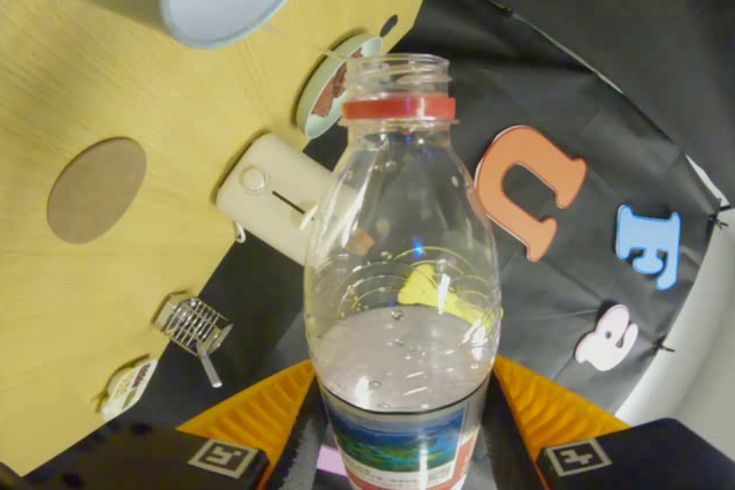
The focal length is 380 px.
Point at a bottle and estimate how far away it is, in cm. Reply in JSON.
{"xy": [404, 314], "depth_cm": 9.5}
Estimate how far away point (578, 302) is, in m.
1.008
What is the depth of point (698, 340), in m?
1.393
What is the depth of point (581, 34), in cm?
90.1
